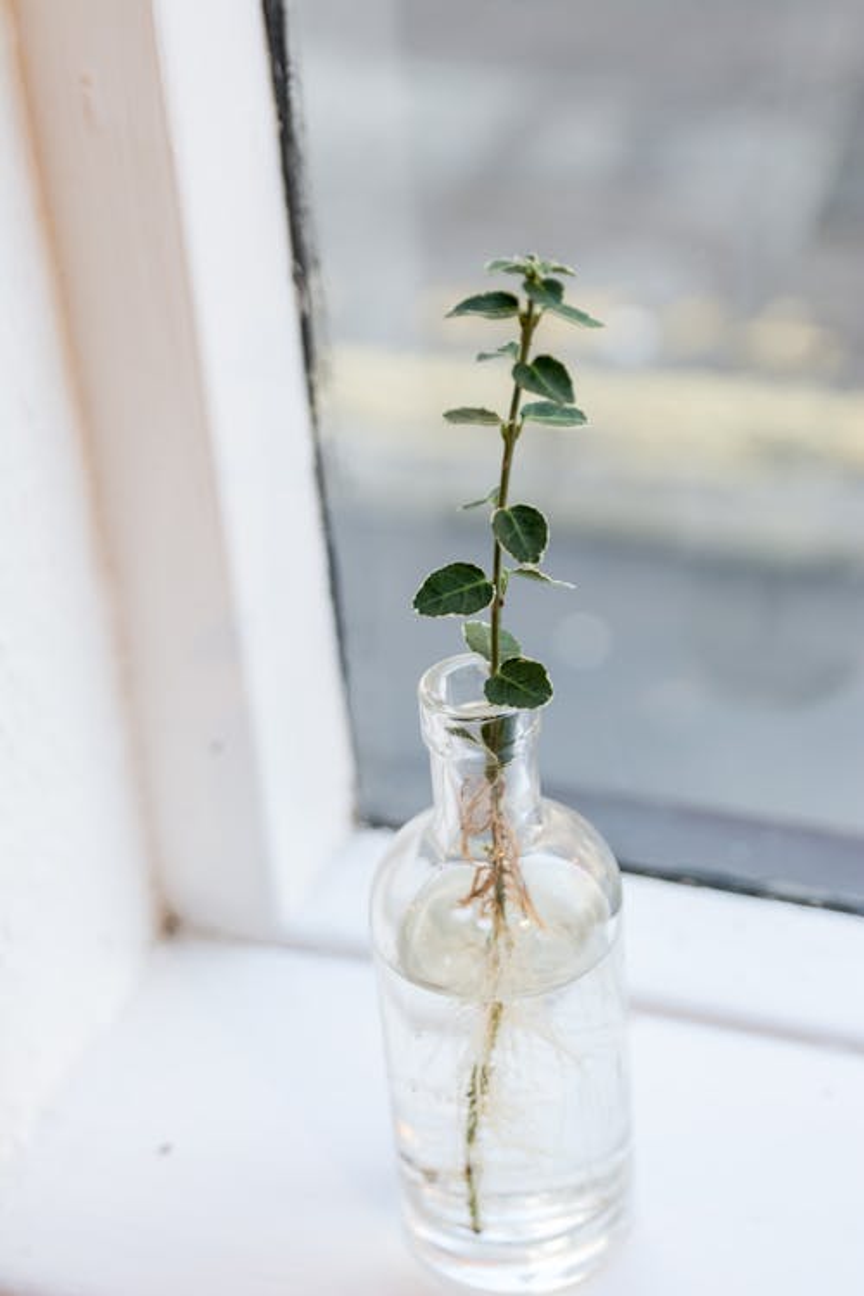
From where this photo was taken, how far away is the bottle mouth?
about 23.6 inches
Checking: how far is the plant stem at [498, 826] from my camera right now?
about 24.0 inches
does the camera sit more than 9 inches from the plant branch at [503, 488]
yes
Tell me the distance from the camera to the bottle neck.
about 23.6 inches
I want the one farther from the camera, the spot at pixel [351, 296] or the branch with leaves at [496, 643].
the spot at pixel [351, 296]
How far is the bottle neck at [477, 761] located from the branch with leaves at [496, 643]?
about 1.4 inches
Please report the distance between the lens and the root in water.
about 24.6 inches
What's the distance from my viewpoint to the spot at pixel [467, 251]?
about 30.2 inches
